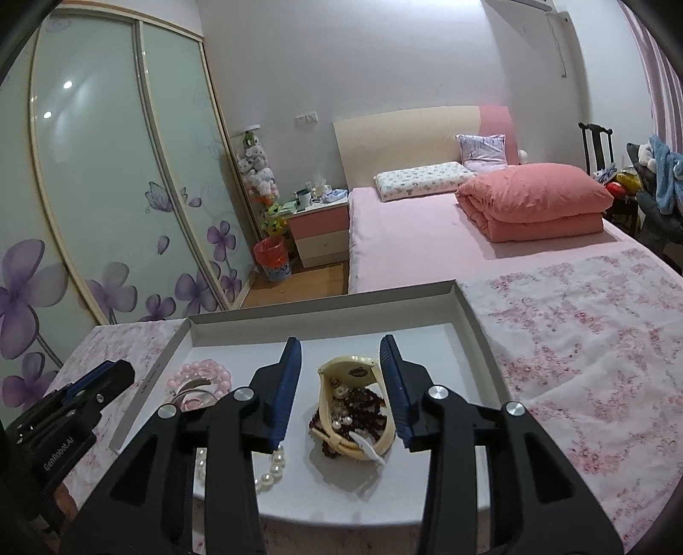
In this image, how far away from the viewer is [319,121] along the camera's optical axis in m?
1.769

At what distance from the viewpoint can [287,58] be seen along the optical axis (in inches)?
58.83

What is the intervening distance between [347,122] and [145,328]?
74.13 inches

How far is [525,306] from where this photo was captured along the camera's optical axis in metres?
0.228

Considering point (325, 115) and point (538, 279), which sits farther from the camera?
point (325, 115)

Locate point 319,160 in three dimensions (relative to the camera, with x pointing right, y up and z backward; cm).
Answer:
(-16.7, 91.9, -192.6)

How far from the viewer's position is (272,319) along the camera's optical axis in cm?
28.4

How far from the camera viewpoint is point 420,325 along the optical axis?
9.74 inches

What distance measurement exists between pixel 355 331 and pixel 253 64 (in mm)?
2272

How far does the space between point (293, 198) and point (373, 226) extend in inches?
39.36

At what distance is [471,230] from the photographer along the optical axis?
1056mm

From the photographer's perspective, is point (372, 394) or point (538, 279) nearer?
point (372, 394)

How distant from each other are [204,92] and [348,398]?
2304 millimetres

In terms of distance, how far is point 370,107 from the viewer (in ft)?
5.556

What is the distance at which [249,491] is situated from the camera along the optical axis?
0.042 m

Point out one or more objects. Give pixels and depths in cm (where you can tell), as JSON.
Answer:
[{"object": "pearl strand", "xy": [273, 468]}, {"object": "pink bed", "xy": [427, 226], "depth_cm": 117.4}, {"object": "cream-yellow watch", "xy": [354, 444], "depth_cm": 13.7}, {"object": "dark bead bracelet", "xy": [367, 401]}, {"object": "pink bead bracelet", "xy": [201, 372]}]

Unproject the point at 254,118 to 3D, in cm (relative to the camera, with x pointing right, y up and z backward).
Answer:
(-69.5, 127.6, -175.7)

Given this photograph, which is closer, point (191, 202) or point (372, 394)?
point (372, 394)
